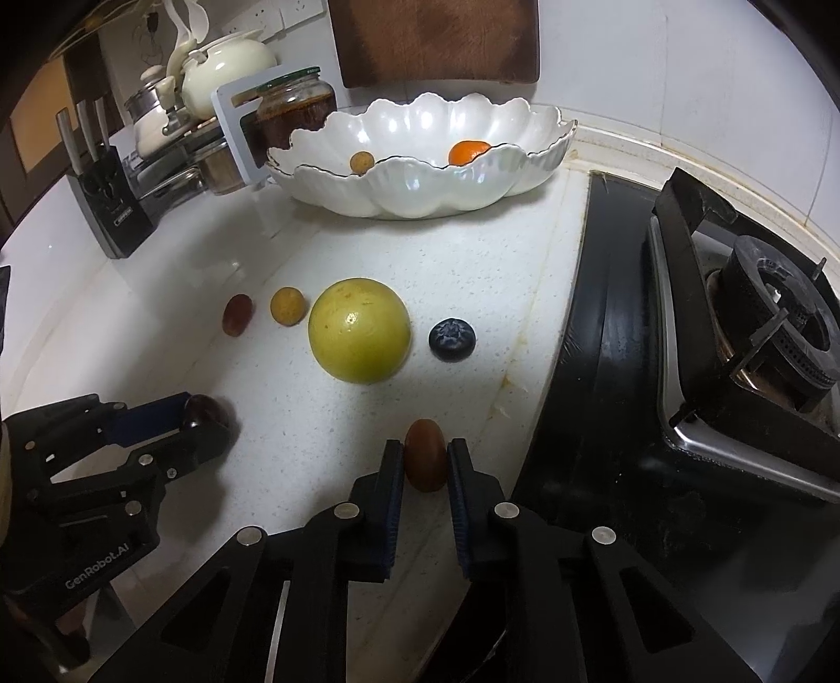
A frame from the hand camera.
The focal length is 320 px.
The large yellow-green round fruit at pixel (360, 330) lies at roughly 0.128 meters from the camera.
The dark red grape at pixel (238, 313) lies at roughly 0.186 meters from the camera.
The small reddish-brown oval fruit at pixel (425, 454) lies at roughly 0.115 meters from the camera.
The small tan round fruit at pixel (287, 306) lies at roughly 0.176 meters from the camera.
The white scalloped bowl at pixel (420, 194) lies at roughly 0.181 meters from the camera.
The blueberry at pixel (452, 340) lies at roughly 0.150 meters from the camera.
